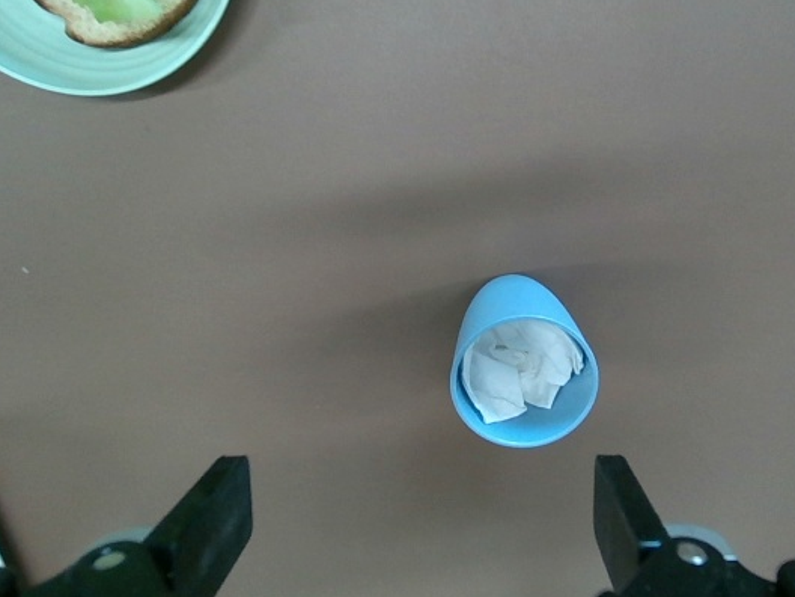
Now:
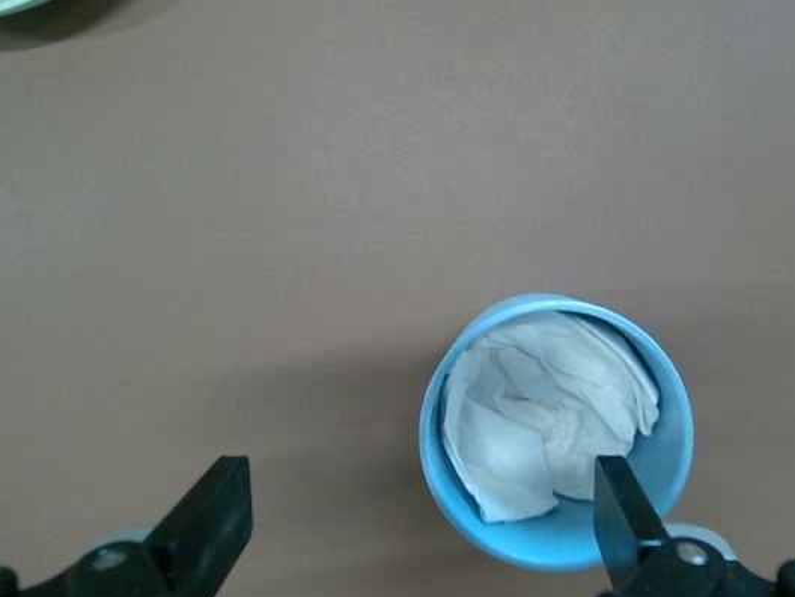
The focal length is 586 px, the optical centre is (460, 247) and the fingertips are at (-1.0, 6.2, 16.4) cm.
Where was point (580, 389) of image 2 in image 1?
[541, 346]
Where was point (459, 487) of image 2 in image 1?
[470, 404]
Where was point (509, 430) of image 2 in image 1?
[498, 367]
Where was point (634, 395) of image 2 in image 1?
[571, 354]
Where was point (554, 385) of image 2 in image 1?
[526, 342]
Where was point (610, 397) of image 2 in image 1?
[558, 351]
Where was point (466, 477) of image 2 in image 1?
[474, 399]
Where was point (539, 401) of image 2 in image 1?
[517, 349]
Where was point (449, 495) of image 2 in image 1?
[463, 407]
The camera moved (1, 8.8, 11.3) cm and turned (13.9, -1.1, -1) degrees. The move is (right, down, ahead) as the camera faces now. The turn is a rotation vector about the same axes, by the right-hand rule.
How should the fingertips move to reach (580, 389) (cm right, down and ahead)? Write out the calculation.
Match in image 1: (541, 346)
Lens distortion: small
Corrected for the turn = (541, 346) rotated by (-13.9, 1.1, 1) degrees = (556, 504)
Shift in y = 504 - 389 = 115 px
Pixels from centre = 504 - 247 = 257 px
Depth = (focal length × move down - pixels from centre × move ahead) / shift = (586 × 8.8 - 257 × 11.3) / 115 = (5156.8 - 2904.1) / 115 = 2252.7 / 115 = 19.6 cm
Right of the camera = (x - centre x) × depth / focal length = (580 - 460) × 19.6 / 586 = 4.0 cm
Down from the camera = (y - centre y) × depth / focal length = (389 - 247) × 19.6 / 586 = 4.7 cm
Offset = (right, down, depth) - fingertips = (4.0, 4.7, 19.6) - (-1.0, 6.2, 16.4) = (5.0, -1.5, 3.2) cm
Is that point where the fingertips would close? no
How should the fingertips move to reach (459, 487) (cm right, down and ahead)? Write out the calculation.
Match in image 1: (470, 404)
Lens distortion: small
Corrected for the turn = (470, 404) rotated by (-13.9, 1.1, 1) degrees = (479, 571)
Shift in y = 571 - 487 = 84 px
Pixels from centre = 571 - 247 = 324 px
Depth = (focal length × move down - pixels from centre × move ahead) / shift = (586 × 8.8 - 324 × 11.3) / 84 = (5156.8 - 3661.2) / 84 = 1495.6 / 84 = 17.8 cm
Right of the camera = (x - centre x) × depth / focal length = (459 - 460) × 17.8 / 586 = 0.0 cm
Down from the camera = (y - centre y) × depth / focal length = (487 - 247) × 17.8 / 586 = 7.3 cm
Offset = (right, down, depth) - fingertips = (0.0, 7.3, 17.8) - (-1.0, 6.2, 16.4) = (1.0, 1.1, 1.4) cm
Is that point where the fingertips would close? maybe
